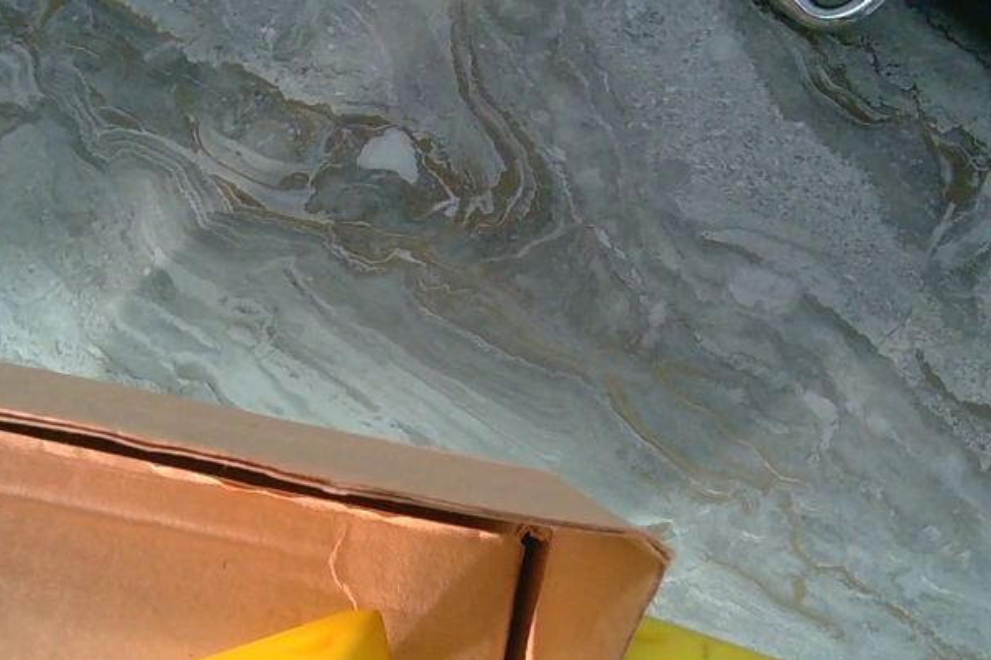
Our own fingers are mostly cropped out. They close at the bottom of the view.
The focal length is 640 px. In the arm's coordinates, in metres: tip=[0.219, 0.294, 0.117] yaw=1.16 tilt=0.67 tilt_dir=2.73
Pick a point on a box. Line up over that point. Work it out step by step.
Box: at (130, 532)
Spot straight below the gripper: (474, 637)
Gap right in the image ≈ -0.048 m
Gap up in the image ≈ 0.015 m
Image right, in the arm's axes = (cos(yaw), sin(yaw)) = (cos(1.16), sin(1.16)) = (0.399, 0.917)
Image up, in the arm's axes = (-sin(yaw), cos(yaw)) = (-0.917, 0.399)
Move = gap right * image right + gap up * image up = -0.048 * (0.399, 0.917) + 0.015 * (-0.917, 0.399) = (-0.033, -0.038) m
New position = tip + move = (0.219, 0.294) + (-0.033, -0.038) = (0.186, 0.256) m
Length of the move = sqrt((-0.033)^2 + (-0.038)^2) = 0.050 m
Lined up before the move (within 0.02 m)? 0.050 >= 0.02, so no
